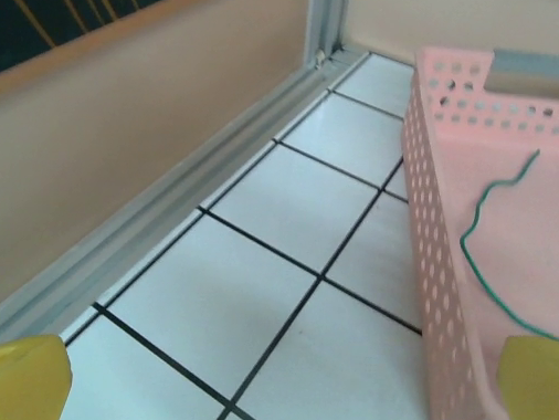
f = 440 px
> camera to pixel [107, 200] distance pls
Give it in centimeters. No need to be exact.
The depth is 33 centimeters.
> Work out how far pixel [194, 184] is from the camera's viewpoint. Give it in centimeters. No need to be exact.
Roughly 35 centimeters.
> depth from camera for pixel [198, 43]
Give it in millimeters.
Around 360 millimeters.
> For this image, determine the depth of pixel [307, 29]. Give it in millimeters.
The camera is 505 millimeters from pixel [307, 29].
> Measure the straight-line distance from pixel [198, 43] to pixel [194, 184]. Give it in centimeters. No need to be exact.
Close to 12 centimeters.
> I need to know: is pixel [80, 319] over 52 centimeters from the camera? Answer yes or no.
No.
